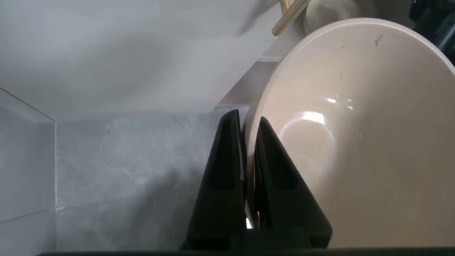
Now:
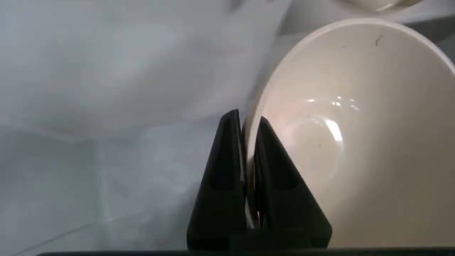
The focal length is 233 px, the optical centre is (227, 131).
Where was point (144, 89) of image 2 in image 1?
[144, 82]
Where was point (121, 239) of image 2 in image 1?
[73, 228]
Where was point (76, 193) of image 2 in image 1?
[32, 177]
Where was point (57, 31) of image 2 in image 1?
[114, 28]
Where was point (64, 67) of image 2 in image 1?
[94, 54]
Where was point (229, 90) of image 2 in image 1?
[208, 94]
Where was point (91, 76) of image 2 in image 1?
[109, 64]
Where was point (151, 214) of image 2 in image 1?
[108, 204]
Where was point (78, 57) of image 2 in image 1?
[112, 48]
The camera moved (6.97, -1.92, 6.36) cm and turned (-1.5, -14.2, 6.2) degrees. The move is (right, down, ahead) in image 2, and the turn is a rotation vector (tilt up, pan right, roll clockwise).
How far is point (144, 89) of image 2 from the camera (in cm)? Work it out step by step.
Match in image 1: (144, 82)
Lens distortion: small
With the camera's turn undone = (144, 82) rotated by (1.5, 14.2, -6.2) degrees = (200, 84)
Disparity in x = 200 − 144 = 56 px
Pixels from centre = 200 − 227 = -27 px
Depth = (focal length × move right − pixels from centre × move ahead) ÷ disparity = (233 × 6.97 − (-27) × 6.36) ÷ 56 = (1624.01 − (-171.72)) ÷ 56 = 1795.73 ÷ 56 = 32.1 cm
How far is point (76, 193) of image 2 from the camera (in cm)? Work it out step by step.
Match in image 1: (32, 177)
Lens distortion: small
With the camera's turn undone = (32, 177) rotated by (1.5, 14.2, -6.2) degrees = (120, 179)
Disparity in x = 120 − 76 = 44 px
Pixels from centre = 120 − 227 = -107 px
Depth = (focal length × move right − pixels from centre × move ahead) ÷ disparity = (233 × 6.97 − (-107) × 6.36) ÷ 44 = (1624.01 − (-680.52)) ÷ 44 = 2304.53 ÷ 44 = 52.4 cm
